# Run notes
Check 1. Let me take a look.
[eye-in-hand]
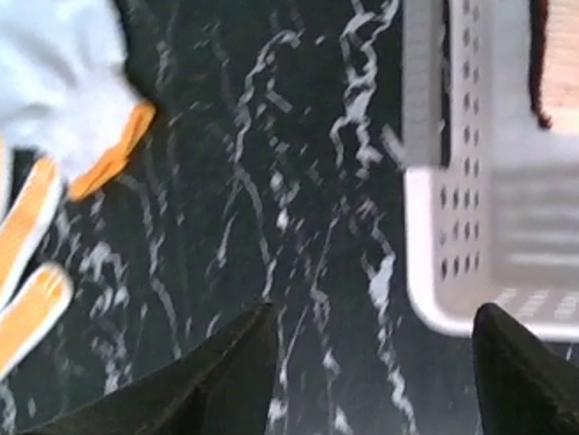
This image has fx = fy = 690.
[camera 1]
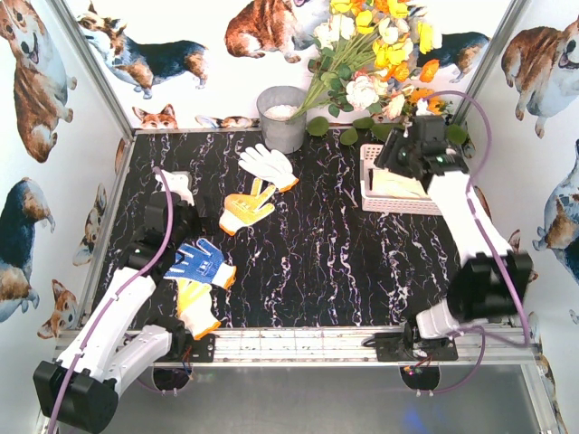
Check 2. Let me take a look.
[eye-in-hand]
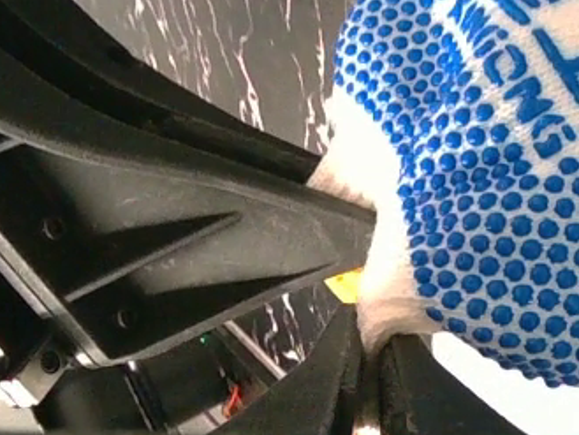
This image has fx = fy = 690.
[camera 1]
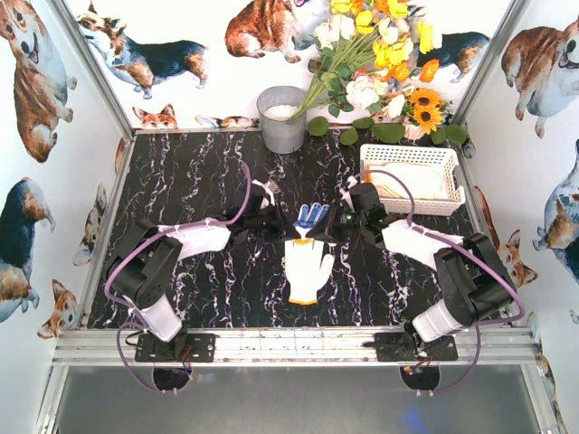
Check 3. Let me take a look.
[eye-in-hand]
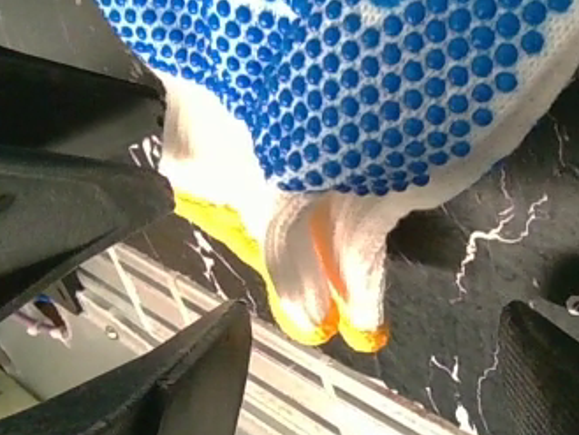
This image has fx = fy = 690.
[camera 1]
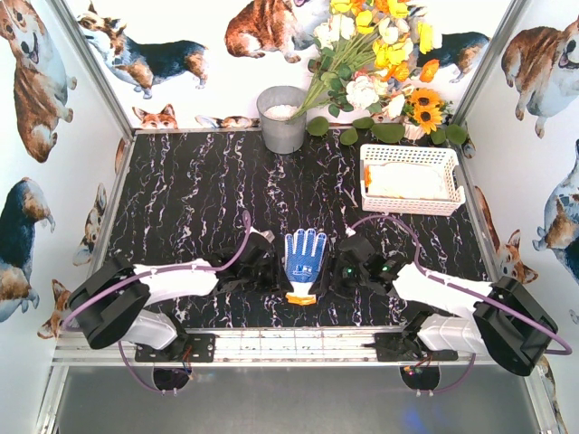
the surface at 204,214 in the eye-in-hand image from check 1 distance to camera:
42.1 cm
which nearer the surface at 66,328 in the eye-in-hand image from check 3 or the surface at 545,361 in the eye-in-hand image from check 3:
the surface at 545,361 in the eye-in-hand image from check 3
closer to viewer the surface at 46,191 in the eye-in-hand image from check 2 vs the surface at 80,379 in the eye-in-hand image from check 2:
the surface at 46,191 in the eye-in-hand image from check 2
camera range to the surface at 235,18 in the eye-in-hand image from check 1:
41.1 cm
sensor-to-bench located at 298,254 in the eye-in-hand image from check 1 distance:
39.2 cm
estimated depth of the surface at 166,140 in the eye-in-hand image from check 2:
16.3 cm
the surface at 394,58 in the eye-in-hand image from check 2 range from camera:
14.4 cm
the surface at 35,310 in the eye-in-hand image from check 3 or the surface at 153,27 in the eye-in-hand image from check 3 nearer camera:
the surface at 153,27 in the eye-in-hand image from check 3
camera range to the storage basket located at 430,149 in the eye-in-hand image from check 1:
27.3 cm
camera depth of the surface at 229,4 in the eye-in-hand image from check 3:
13.8 cm
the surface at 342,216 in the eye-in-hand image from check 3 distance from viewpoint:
13.9 cm
